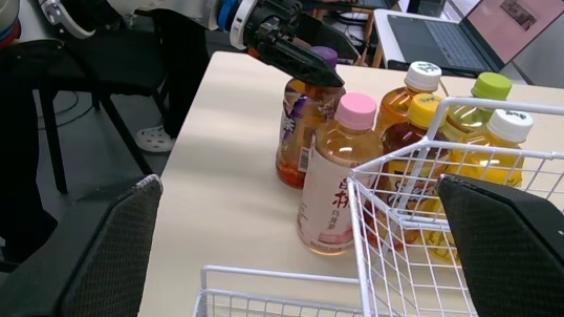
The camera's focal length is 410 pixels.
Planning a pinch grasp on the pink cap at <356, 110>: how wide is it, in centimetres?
Looks like 3.0 cm.
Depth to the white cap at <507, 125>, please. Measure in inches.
13.1 in or so.
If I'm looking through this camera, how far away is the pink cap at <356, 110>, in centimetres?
The depth is 33.1 cm.
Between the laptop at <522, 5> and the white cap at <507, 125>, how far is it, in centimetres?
It comes to 104.1 cm.
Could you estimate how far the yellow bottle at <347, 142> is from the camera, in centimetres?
Its depth is about 33.9 cm.
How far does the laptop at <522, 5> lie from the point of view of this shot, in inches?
It's roughly 45.0 in from the lens.
